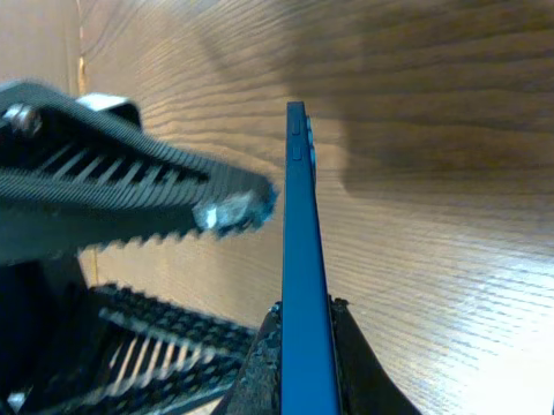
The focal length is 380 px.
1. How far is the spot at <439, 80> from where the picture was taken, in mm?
Around 165 millimetres.
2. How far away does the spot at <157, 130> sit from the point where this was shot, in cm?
About 44.1 centimetres.
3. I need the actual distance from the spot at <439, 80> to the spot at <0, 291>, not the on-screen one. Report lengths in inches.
Roughly 7.1 inches.
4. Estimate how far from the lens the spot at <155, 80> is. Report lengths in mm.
About 436 millimetres from the camera.
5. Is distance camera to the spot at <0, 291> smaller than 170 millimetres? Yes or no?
Yes
